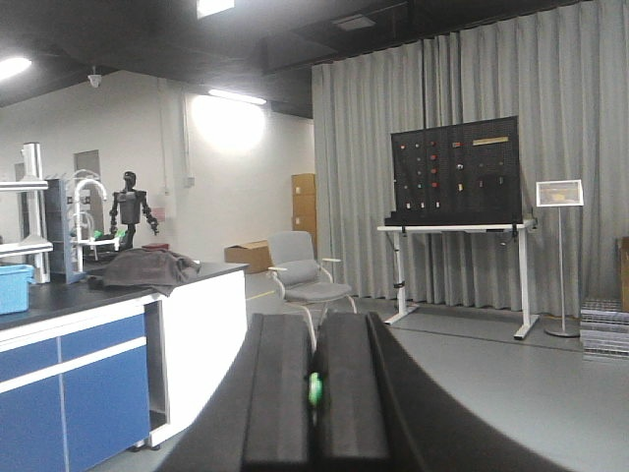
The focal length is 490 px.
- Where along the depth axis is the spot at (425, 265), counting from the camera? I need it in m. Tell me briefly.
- Looks like 4.32 m.
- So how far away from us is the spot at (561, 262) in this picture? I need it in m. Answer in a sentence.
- The spot at (561, 262) sits about 3.42 m away.
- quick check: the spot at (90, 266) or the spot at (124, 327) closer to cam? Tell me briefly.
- Looks like the spot at (124, 327).
